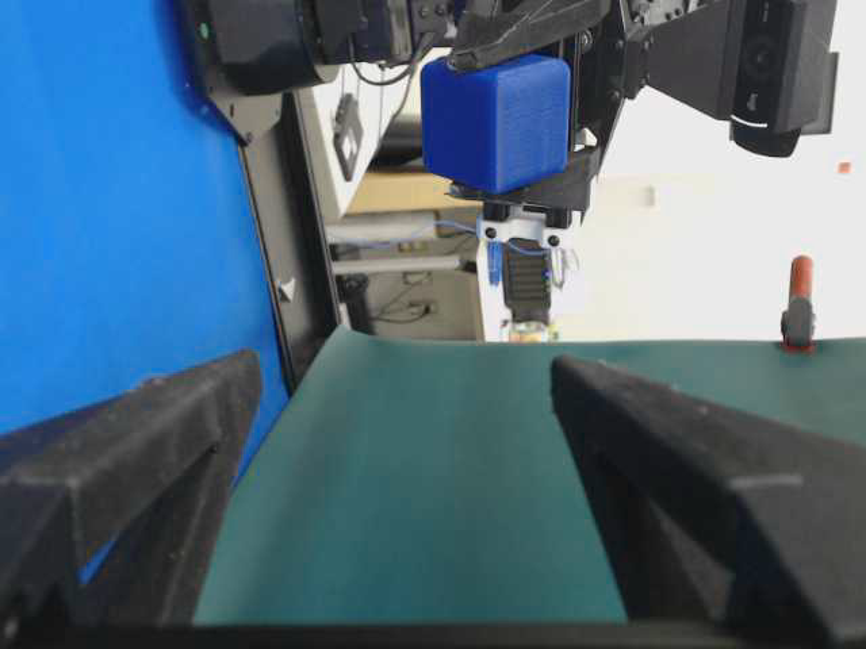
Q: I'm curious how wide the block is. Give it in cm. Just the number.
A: 5
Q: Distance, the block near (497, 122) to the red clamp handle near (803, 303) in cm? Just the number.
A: 75
